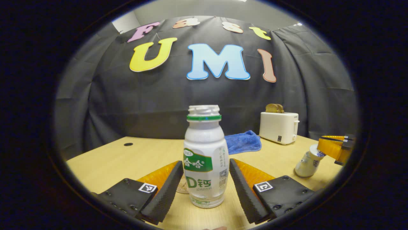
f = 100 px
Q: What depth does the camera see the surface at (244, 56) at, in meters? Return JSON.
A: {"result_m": 0.525}
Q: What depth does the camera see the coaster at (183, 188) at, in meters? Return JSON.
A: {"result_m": 0.159}
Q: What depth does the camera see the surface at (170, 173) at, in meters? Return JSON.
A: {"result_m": 0.097}
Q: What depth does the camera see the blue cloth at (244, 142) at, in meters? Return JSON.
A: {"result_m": 0.397}
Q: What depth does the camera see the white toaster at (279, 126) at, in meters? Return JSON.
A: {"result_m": 0.410}
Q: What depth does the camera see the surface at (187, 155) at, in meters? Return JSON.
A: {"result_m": 0.099}
